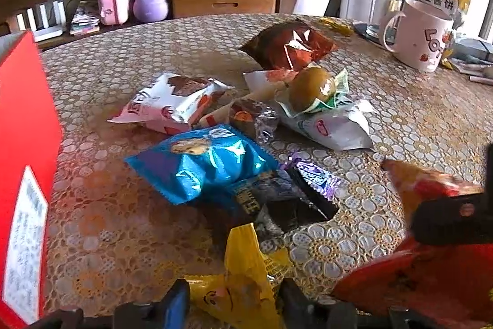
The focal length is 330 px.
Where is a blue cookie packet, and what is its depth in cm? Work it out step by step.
Pixel: (194, 162)
Endpoints: (147, 181), (253, 141)
Apparent size = √((253 − 147)² + (181 − 141)²) = 113 px
True size ≈ 7.6 cm
Depth = focal length × true size ÷ apparent size = 330 × 7.6 ÷ 113 = 22.2 cm
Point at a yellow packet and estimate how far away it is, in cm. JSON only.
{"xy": [239, 297], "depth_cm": 14.0}
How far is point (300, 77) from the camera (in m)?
0.25
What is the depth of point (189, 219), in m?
0.22
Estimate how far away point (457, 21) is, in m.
0.38
